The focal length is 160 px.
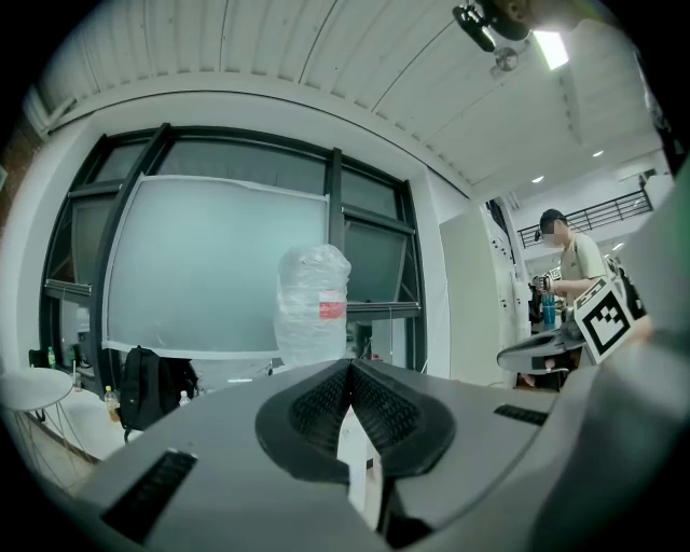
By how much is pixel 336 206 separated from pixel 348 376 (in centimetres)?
131.6

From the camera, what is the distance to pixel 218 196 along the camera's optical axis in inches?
36.01

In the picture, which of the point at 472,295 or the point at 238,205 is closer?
the point at 238,205

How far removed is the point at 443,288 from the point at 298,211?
137.1 cm

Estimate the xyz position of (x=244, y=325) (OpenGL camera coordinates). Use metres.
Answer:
(-0.642, -0.303, -0.901)

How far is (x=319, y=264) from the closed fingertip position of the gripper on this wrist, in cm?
44.2

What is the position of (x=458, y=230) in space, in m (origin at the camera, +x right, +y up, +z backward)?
(0.959, 0.400, -1.210)

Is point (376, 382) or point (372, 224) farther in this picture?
point (372, 224)

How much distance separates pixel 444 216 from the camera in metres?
1.50

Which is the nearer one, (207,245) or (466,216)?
(207,245)

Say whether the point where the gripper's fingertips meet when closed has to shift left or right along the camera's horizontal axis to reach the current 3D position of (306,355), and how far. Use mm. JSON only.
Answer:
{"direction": "left", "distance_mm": 134}

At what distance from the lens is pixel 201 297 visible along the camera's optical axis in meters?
0.80

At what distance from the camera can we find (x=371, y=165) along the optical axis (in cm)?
156.7

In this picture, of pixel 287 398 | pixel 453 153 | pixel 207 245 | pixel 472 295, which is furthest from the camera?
pixel 453 153

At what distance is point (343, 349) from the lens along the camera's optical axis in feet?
1.83

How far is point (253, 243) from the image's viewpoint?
39.35 inches

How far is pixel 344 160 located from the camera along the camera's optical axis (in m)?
1.44

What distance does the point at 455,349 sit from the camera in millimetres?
1137

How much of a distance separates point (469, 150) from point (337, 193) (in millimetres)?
1811

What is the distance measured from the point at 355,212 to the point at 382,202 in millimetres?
567

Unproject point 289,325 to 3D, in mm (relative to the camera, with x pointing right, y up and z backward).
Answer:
(-183, -155, -493)

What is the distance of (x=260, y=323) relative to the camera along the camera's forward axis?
948mm

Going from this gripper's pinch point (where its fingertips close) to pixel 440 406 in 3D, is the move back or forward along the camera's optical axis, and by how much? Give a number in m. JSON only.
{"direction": "back", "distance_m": 0.059}

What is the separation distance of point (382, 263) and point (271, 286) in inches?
38.66

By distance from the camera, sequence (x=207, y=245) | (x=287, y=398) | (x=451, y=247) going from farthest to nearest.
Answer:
(x=451, y=247), (x=207, y=245), (x=287, y=398)

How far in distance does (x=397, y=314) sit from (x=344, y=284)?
0.93 meters

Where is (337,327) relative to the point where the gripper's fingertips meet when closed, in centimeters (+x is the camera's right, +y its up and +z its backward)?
(-3.8, -12.0, -43.4)
